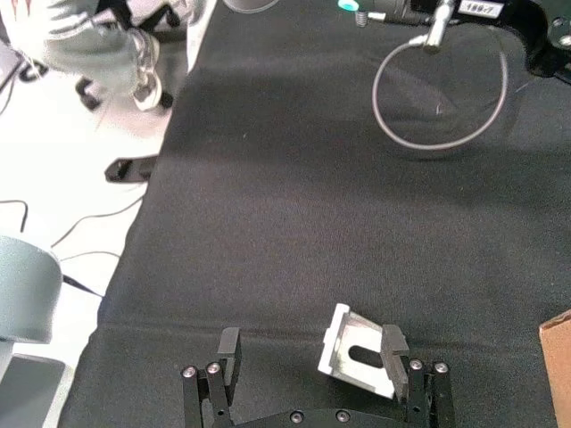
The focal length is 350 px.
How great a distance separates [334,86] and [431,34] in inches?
5.21

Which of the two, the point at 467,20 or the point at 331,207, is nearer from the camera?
the point at 467,20

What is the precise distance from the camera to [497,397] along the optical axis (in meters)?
0.187

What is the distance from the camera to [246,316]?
0.231 metres

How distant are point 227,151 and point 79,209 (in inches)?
45.67

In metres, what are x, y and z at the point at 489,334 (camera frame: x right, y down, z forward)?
(0.118, 0.070, 0.202)

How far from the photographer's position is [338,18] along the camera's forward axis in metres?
0.357

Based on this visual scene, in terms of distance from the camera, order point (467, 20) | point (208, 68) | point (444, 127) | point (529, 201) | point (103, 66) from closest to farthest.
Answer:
point (467, 20) → point (529, 201) → point (444, 127) → point (208, 68) → point (103, 66)

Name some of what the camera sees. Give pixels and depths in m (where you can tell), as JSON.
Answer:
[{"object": "bracket", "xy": [354, 361], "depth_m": 0.200}, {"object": "white tag", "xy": [478, 8]}]

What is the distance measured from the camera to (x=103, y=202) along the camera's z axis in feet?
4.050

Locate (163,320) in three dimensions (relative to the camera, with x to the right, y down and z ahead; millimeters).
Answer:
(-83, 72, 240)

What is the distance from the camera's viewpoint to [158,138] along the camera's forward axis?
4.371 ft

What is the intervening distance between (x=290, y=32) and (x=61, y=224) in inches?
47.04

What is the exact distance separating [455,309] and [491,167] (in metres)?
0.110

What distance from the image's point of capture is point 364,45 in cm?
33.2

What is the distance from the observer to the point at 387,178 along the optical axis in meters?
0.261

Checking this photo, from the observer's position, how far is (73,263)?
113.9 cm

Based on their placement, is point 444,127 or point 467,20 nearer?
point 467,20
